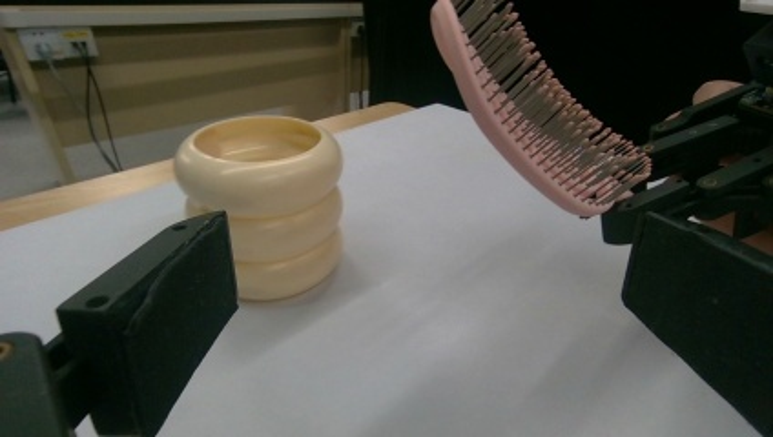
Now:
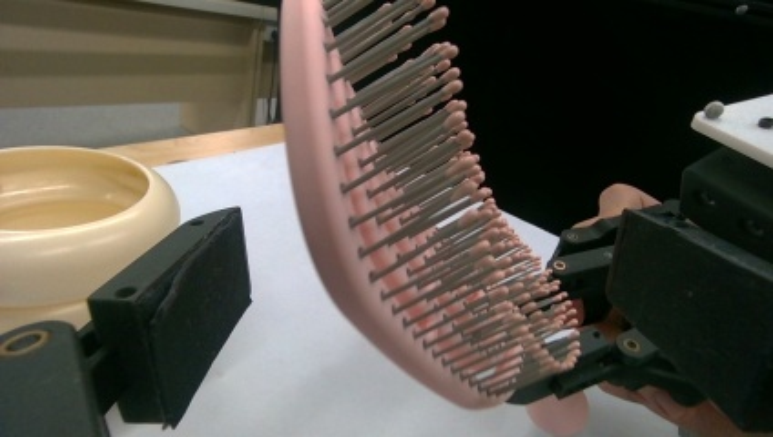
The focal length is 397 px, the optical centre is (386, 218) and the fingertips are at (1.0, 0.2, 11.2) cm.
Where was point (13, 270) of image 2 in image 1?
[253, 189]
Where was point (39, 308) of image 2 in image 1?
[266, 220]
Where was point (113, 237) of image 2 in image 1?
[300, 170]
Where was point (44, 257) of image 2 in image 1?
[264, 181]
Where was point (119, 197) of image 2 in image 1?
[294, 150]
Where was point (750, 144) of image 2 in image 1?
out of view
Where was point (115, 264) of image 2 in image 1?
[307, 188]
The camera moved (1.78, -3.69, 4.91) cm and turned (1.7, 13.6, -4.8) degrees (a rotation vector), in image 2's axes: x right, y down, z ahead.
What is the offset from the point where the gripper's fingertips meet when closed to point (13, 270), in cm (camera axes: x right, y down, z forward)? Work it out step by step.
Match in image 1: (253, 189)
Lens distortion: small
Without the rotation = (253, 189) rotated by (-1.7, -13.6, 4.8) degrees = (140, 182)
Shift in x = 140 - 13 = 127 px
Pixels from centre = 140 - 386 = -246 px
Depth = (focal length · move right - pixels from centre · move ahead) / shift = (397 · 1.78 - (-246) · 4.91) / 127 = (706.66 - (-1207.86)) / 127 = 1914.52 / 127 = 15.1 cm
Right of the camera = (x - centre x) · depth / focal length = (13 - 386) · 15.1 / 397 = -14.2 cm
Down from the camera = (y - centre y) · depth / focal length = (270 - 218) · 15.1 / 397 = 2.0 cm
From the fingertips = (right, down, depth) - fingertips = (-14.2, 2.0, 15.1) - (1.0, 0.2, 11.2) = (-15.2, 1.8, 3.9) cm
Between the fingers? no
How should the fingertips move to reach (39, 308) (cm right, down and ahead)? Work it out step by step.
Match in image 1: (266, 220)
Lens distortion: small
Without the rotation = (266, 220) rotated by (-1.7, -13.6, 4.8) degrees = (153, 217)
Shift in x = 153 - 39 = 114 px
Pixels from centre = 153 - 386 = -233 px
Depth = (focal length · move right - pixels from centre · move ahead) / shift = (397 · 1.78 - (-233) · 4.91) / 114 = (706.66 - (-1144.03)) / 114 = 1850.69 / 114 = 16.2 cm
Right of the camera = (x - centre x) · depth / focal length = (39 - 386) · 16.2 / 397 = -14.2 cm
Down from the camera = (y - centre y) · depth / focal length = (308 - 218) · 16.2 / 397 = 3.7 cm
From the fingertips = (right, down, depth) - fingertips = (-14.2, 3.7, 16.2) - (1.0, 0.2, 11.2) = (-15.2, 3.5, 5.0) cm
Between the fingers? no
